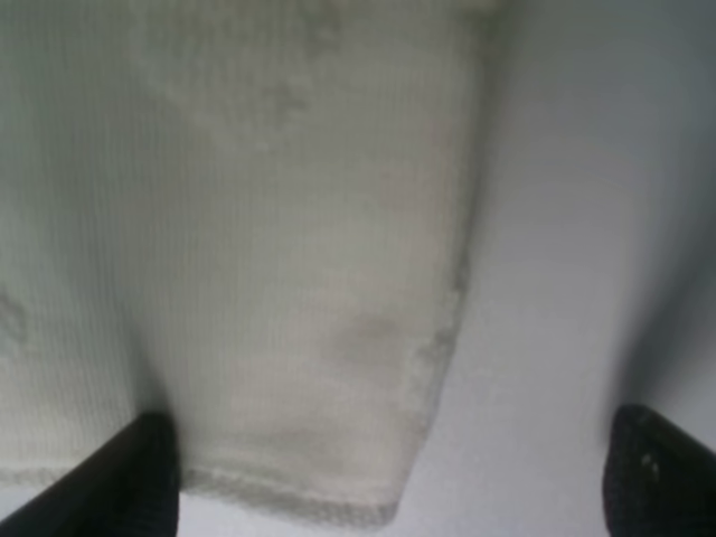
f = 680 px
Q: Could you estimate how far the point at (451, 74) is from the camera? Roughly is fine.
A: Estimated at 4 in.
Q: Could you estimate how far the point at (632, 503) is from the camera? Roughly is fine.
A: Estimated at 4 in.
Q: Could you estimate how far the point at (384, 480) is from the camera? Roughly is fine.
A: Estimated at 5 in.
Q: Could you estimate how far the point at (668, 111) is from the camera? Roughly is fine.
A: Estimated at 4 in.
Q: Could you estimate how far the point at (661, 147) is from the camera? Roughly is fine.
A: Estimated at 4 in.
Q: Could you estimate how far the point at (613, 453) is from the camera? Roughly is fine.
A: Estimated at 4 in.
